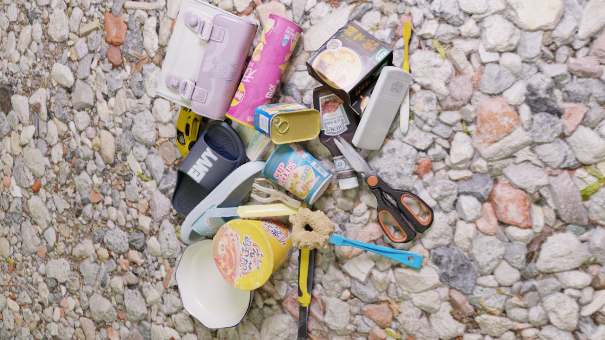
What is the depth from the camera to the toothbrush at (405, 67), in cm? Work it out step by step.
Opposite edges: (406, 21), (403, 134)
Actual span across the line of sight ≈ 19.6 cm
Span in the image = √((406 - 403)² + (134 - 21)²) = 113 px
Focal length ≈ 430 px
Depth = focal length · actual span / span in the image = 430 · 19.6 / 113 = 74.6 cm
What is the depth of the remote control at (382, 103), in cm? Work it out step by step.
Opposite edges: (400, 68), (362, 149)
Actual span across the line of sight ≈ 15.4 cm
Span in the image = √((400 - 362)² + (149 - 68)²) = 89 px
Depth = focal length · actual span / span in the image = 430 · 15.4 / 89 = 74.4 cm
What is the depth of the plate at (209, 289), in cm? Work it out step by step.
Opposite edges: (182, 253), (238, 324)
Actual span across the line of sight ≈ 20.1 cm
Span in the image = √((238 - 182)² + (324 - 253)²) = 90 px
Depth = focal length · actual span / span in the image = 430 · 20.1 / 90 = 96.0 cm
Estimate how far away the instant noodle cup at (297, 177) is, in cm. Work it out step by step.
Opposite edges: (270, 155), (325, 190)
Actual span across the line of sight ≈ 12.5 cm
Span in the image = √((325 - 270)² + (190 - 155)²) = 65 px
Depth = focal length · actual span / span in the image = 430 · 12.5 / 65 = 82.7 cm
